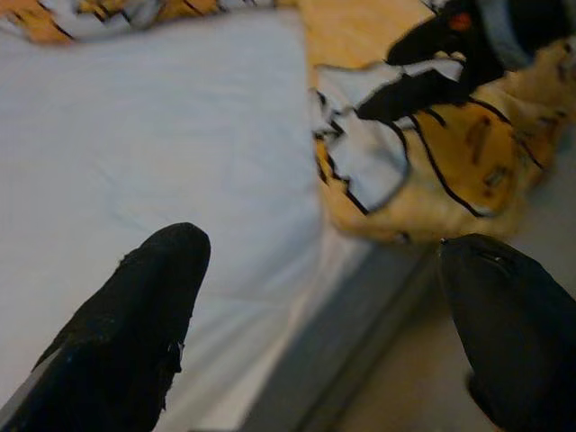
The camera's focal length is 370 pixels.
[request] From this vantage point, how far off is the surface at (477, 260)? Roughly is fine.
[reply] 0.08m
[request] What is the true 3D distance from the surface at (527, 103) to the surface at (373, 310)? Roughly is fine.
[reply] 0.35m
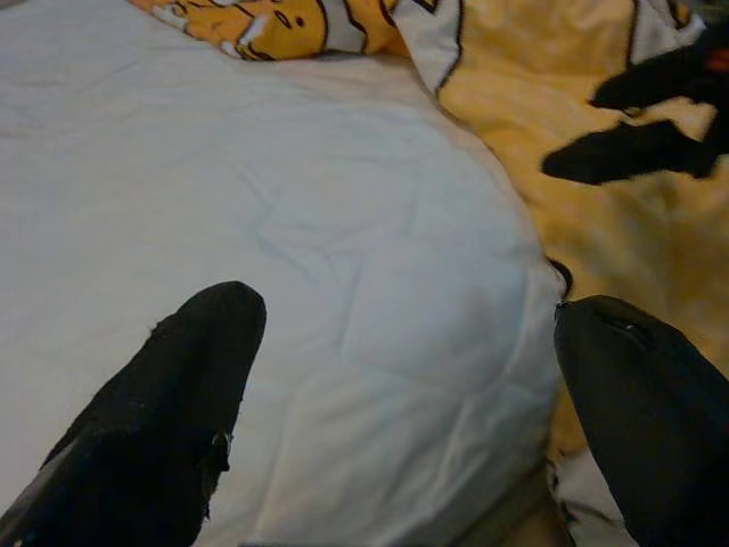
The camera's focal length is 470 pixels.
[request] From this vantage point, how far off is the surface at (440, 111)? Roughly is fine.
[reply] 0.45m
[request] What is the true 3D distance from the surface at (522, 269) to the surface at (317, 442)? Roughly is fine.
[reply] 0.18m
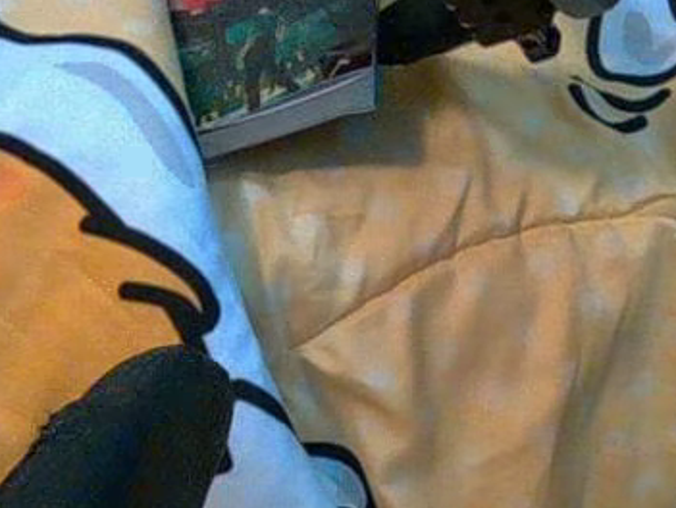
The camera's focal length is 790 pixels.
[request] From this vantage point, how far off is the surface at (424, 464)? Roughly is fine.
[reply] 0.29m
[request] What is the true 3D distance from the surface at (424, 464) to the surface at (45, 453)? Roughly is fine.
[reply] 0.23m
